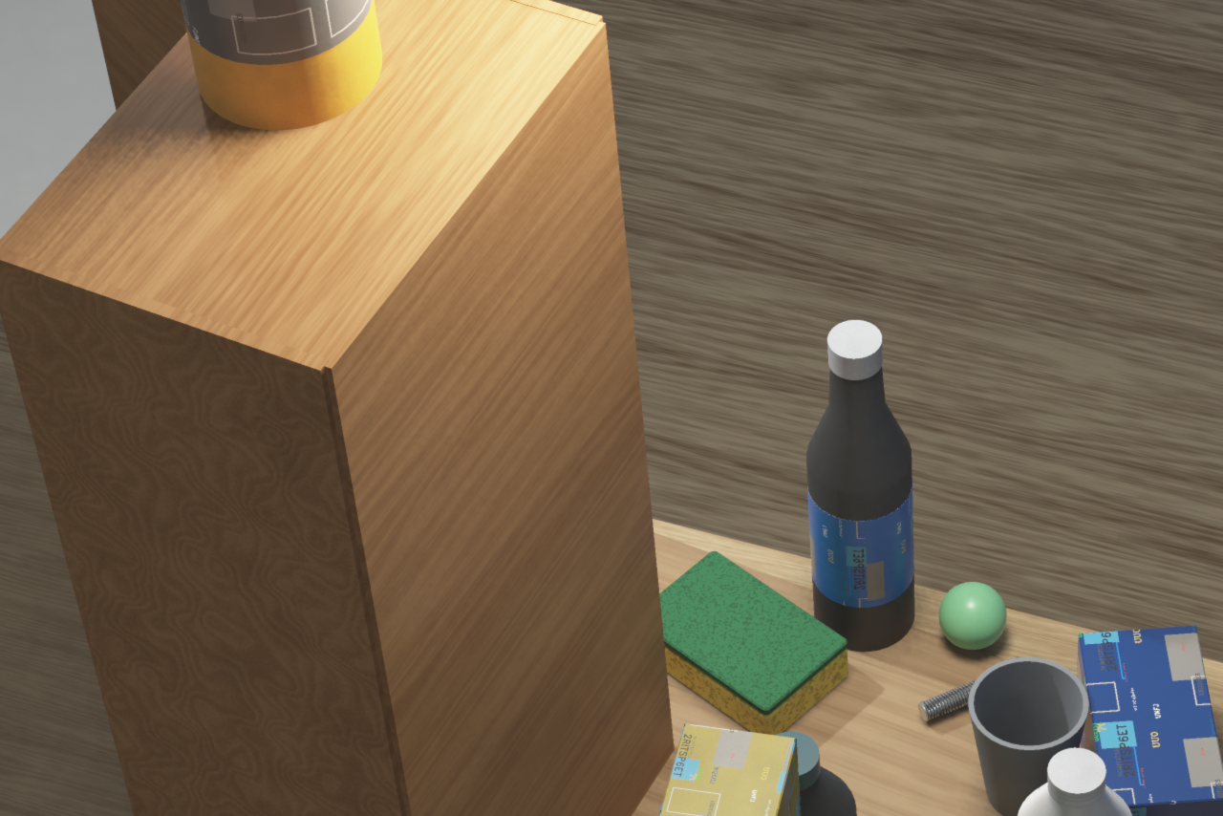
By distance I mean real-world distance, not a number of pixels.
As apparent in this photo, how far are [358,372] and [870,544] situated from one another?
0.56 meters

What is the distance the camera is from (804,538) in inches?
136.76

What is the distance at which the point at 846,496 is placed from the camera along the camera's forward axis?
210.3 centimetres

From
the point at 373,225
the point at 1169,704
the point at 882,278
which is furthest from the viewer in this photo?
the point at 882,278

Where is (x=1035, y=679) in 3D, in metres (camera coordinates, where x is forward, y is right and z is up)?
(2.093, 0.238, -0.152)

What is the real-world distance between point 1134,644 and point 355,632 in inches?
21.22

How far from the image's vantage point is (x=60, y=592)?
228.0cm

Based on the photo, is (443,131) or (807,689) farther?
(807,689)

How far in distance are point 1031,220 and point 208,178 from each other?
212.9 cm

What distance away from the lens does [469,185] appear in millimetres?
1693

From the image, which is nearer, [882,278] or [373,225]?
[373,225]

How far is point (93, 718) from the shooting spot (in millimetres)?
2209

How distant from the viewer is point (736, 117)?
12.755ft

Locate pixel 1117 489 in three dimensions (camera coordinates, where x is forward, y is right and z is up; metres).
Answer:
(3.488, 0.473, -0.076)

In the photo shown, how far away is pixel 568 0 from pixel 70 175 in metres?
2.35

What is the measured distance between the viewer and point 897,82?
390.7 cm

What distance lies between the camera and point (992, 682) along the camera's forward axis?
2.09m
